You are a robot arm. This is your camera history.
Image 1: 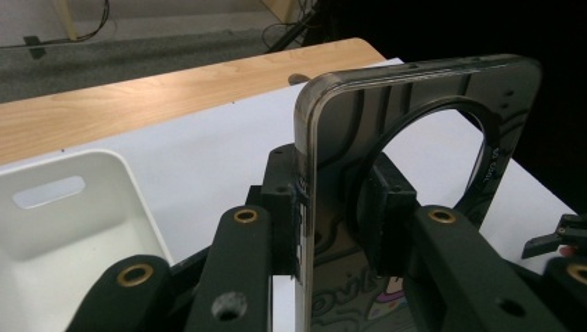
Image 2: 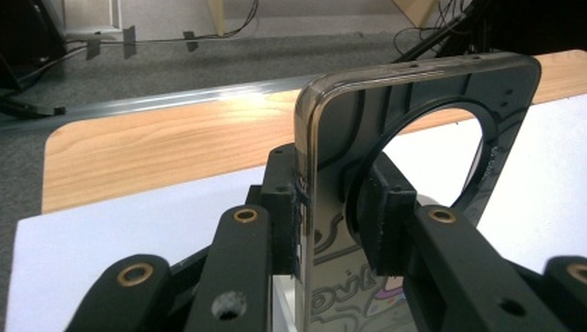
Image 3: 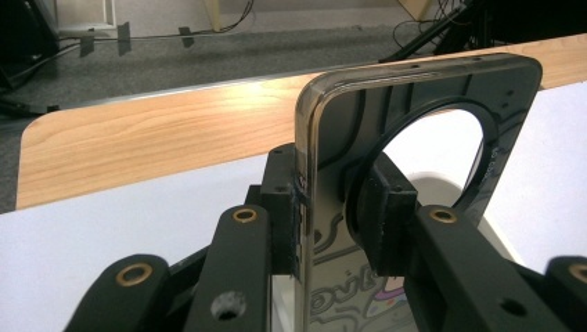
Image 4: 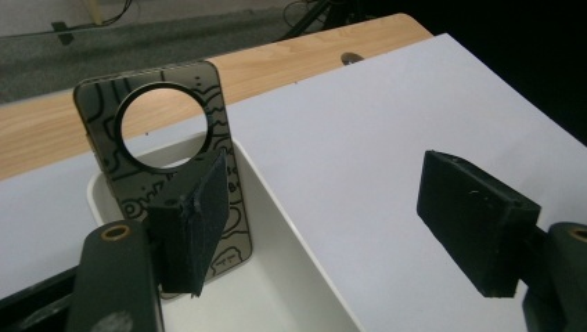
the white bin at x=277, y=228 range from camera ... 20.7 cm
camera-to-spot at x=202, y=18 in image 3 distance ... 147.3 cm
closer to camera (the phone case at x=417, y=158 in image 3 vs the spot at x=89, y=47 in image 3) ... the phone case at x=417, y=158 in image 3
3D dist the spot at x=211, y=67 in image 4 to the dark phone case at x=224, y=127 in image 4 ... 4.0 cm
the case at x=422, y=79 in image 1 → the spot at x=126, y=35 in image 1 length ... 172.8 cm
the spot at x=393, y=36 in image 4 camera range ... 58.5 cm
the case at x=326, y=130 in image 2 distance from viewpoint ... 7.8 cm
